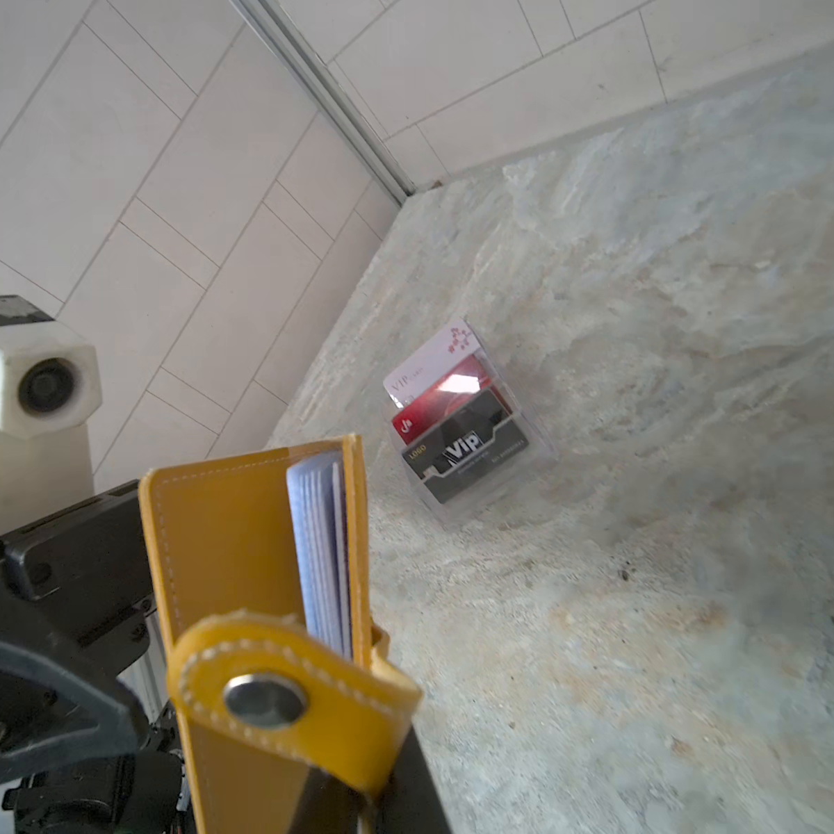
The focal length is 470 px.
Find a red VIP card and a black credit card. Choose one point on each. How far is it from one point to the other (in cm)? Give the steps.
Red VIP card: pixel (467, 377), depth ≈ 37.2 cm
Black credit card: pixel (476, 438), depth ≈ 36.7 cm
Offset in the image plane ≈ 4.6 cm
Depth offset = 37.2 − 36.7 = 0.5 cm
Straight-line distance = √(offset in the image plane² + depth offset²) = √(4.6² + 0.5²) = 4.6 cm
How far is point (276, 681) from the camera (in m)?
0.06
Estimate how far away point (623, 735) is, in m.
0.24
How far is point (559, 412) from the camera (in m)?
0.36
